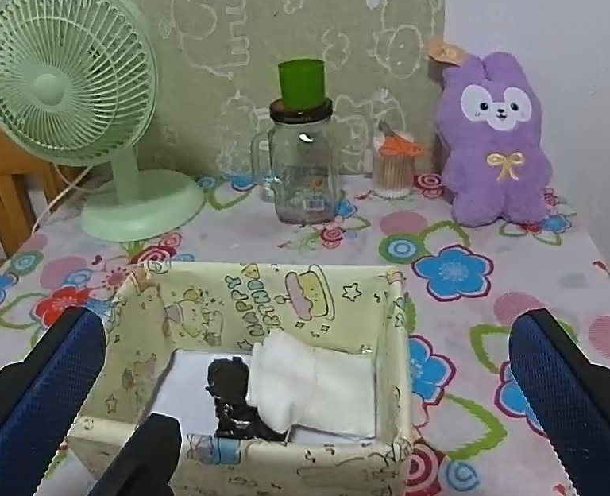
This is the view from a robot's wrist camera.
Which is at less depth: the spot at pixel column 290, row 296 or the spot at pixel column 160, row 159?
Pretty sure it's the spot at pixel column 290, row 296.

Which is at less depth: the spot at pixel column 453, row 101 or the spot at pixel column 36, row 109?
Pretty sure it's the spot at pixel column 36, row 109.

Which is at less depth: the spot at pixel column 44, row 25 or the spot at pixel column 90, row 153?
Pretty sure it's the spot at pixel column 44, row 25.

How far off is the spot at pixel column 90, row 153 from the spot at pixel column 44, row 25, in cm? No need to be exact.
About 15 cm, straight-line.

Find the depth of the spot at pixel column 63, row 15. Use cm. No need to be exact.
39 cm from the camera.

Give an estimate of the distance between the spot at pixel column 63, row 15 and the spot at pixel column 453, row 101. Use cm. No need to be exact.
About 45 cm apart.

